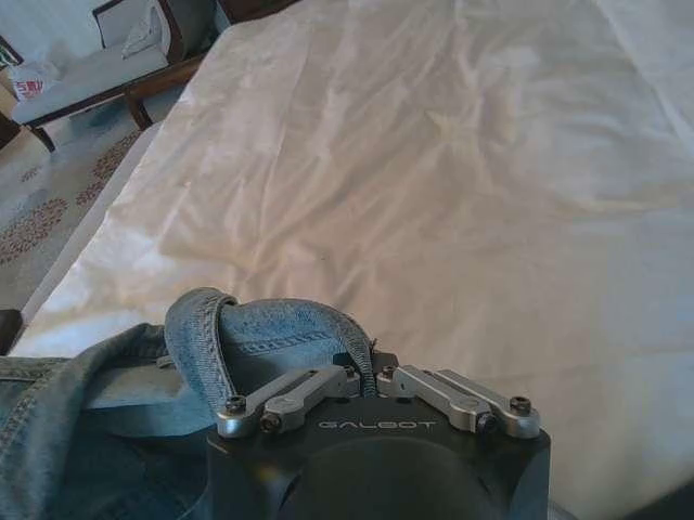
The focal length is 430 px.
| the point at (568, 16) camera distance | 73.8 cm |
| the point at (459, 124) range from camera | 68.5 cm |
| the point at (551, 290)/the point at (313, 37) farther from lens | the point at (313, 37) |
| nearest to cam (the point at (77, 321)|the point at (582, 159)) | the point at (582, 159) |
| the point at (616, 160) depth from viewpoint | 51.9 cm |
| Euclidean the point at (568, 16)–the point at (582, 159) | 37.1 cm |
